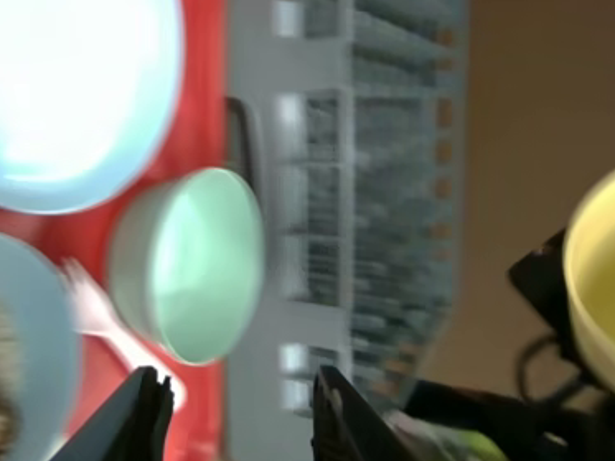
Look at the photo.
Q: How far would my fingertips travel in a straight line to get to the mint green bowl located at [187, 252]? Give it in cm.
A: 27.8
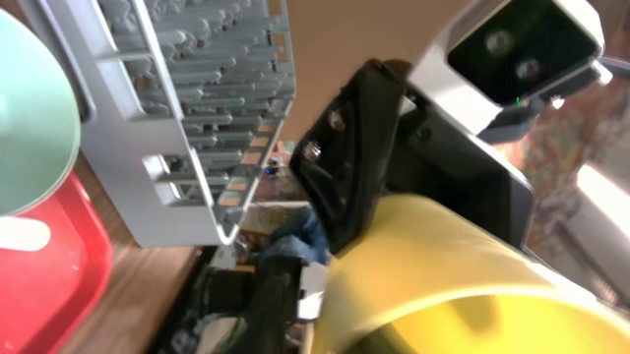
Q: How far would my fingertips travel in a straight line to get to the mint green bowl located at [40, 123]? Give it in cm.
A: 23.6
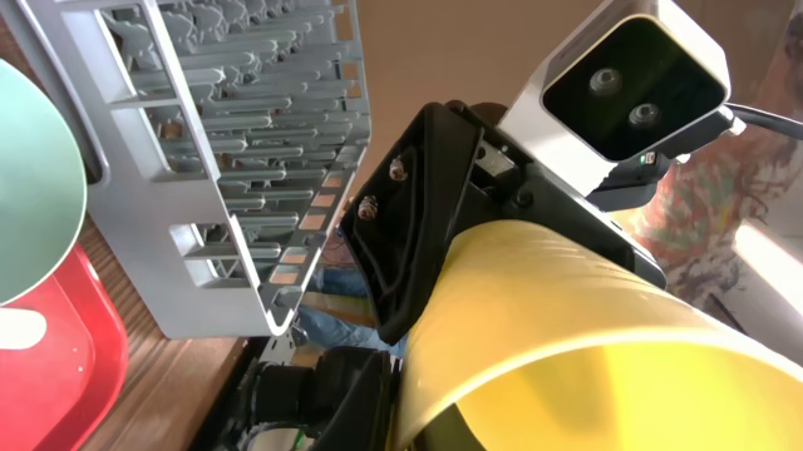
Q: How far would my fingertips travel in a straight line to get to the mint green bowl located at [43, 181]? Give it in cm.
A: 23.9
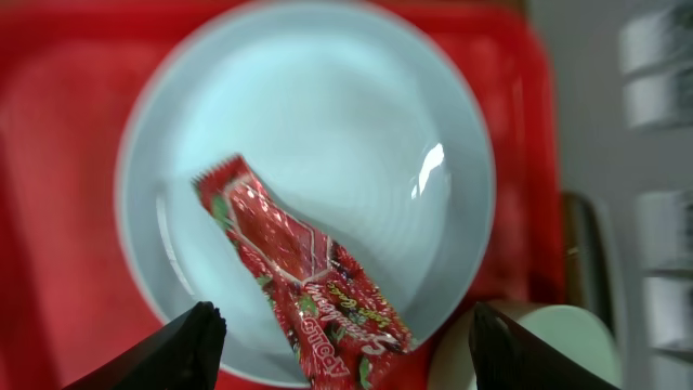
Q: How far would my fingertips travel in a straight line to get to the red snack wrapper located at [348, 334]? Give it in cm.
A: 8.1
